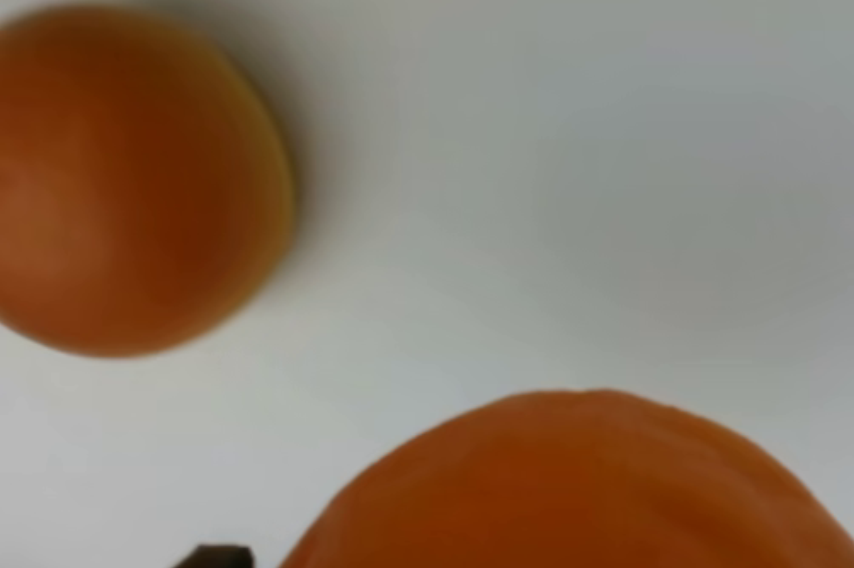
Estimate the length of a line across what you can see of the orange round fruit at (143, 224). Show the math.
Physical span ≈ 6.7 cm
Edges: (143, 12), (143, 352)
Apparent span = 352 − 12 = 340 px
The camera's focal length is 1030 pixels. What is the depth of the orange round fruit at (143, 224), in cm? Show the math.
Distance = focal length × physical span / apparent span = 1030 × 6.7 / 340 = 20.3 cm
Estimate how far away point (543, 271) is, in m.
0.241
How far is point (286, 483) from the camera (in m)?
0.263
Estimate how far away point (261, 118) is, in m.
0.216
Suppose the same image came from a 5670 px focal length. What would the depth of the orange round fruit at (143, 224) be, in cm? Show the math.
Distance = focal length × physical span / apparent span = 5670 × 6.7 / 340 = 111.7 cm
